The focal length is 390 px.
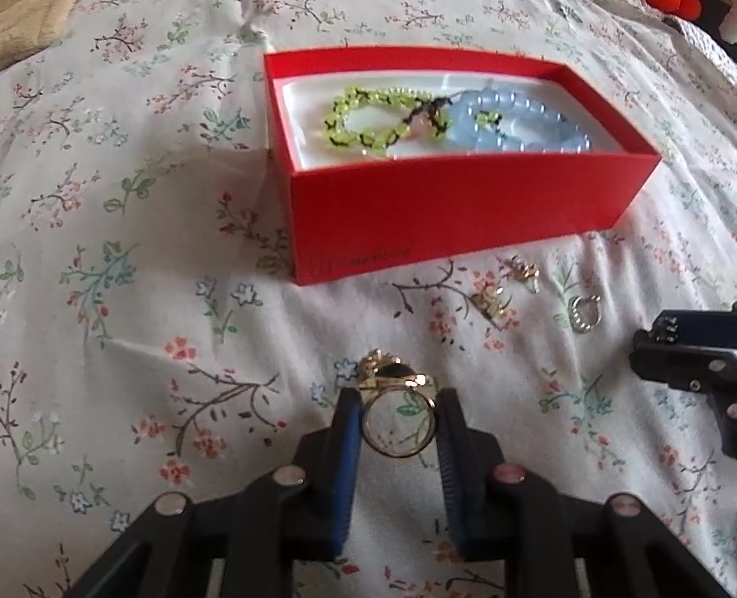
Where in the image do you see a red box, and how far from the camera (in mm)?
[470, 221], 152 mm

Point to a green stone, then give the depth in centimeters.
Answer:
(394, 370), 13.3 centimeters

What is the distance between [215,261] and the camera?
15.2 centimetres

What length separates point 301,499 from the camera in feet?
0.246

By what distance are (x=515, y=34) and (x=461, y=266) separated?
0.292 m

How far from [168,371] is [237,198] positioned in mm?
84

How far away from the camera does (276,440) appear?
123 mm

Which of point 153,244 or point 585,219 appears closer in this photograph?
point 153,244

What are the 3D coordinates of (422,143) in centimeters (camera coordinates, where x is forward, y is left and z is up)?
(15.3, -2.2, 6.4)

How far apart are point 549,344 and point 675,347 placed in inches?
2.32

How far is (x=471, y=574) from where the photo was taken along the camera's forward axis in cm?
10.7

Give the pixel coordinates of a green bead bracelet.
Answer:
[379,119]

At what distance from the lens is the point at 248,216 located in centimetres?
16.6

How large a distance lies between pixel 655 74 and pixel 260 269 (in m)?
0.517

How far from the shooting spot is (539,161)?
0.131m

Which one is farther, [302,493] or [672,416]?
[672,416]

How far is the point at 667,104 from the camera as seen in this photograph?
300mm

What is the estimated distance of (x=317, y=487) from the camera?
0.077 metres

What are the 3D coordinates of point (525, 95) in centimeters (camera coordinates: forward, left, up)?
(17.8, -8.2, 11.0)

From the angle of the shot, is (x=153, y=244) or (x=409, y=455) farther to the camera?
(x=153, y=244)
